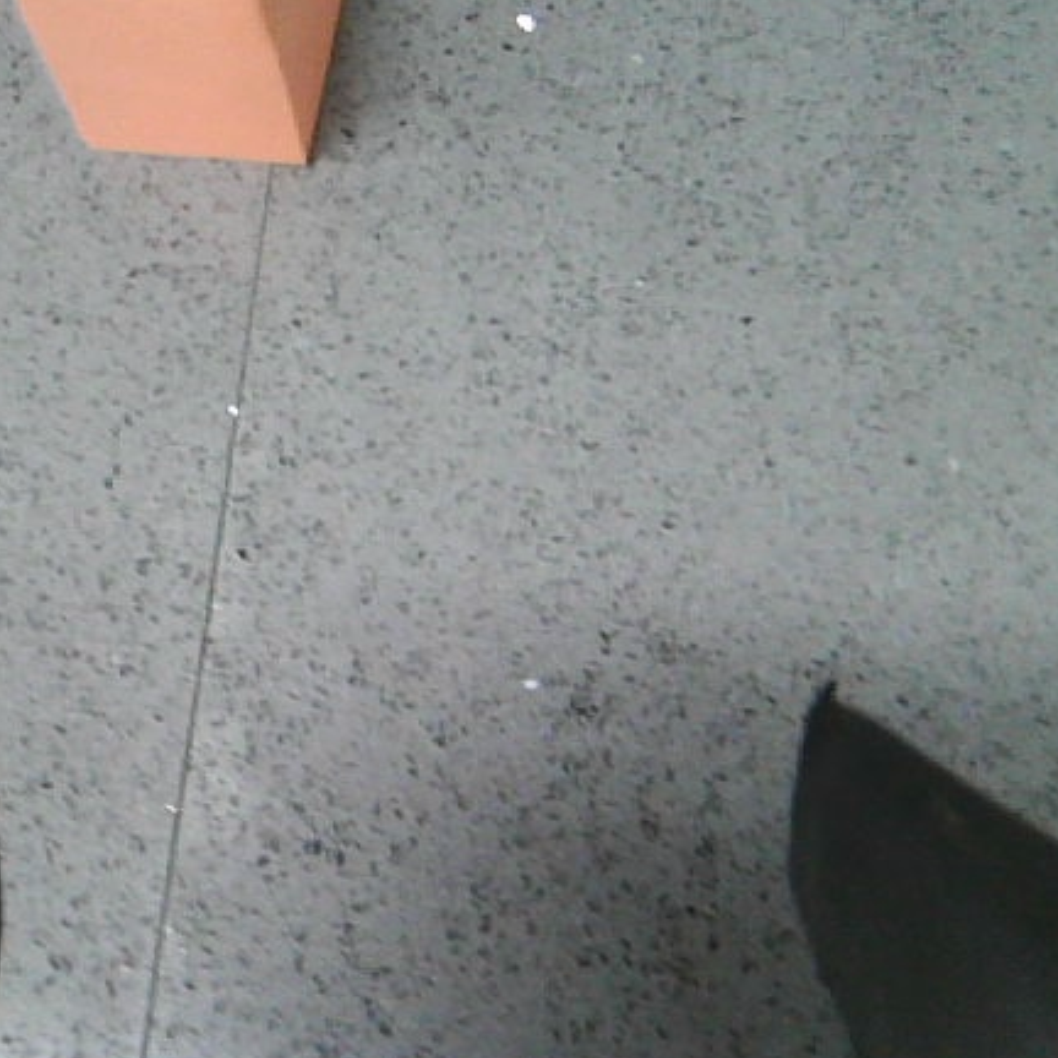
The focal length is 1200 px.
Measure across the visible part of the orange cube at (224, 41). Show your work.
Real span ≈ 7.6 cm
Opposite edges: (37, 41), (331, 41)
Apparent span = 331 − 37 = 294 px
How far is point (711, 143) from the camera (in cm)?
30.9
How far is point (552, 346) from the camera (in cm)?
29.1
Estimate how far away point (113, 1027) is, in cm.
24.2
